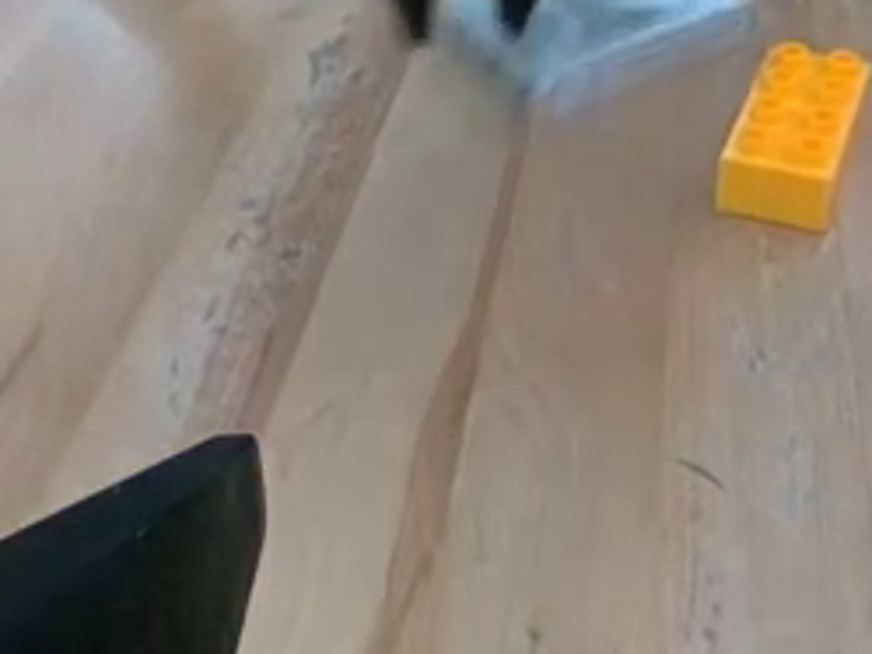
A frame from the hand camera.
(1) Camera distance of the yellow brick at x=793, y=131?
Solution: 324 millimeters.
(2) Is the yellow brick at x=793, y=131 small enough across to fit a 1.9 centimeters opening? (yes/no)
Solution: No.
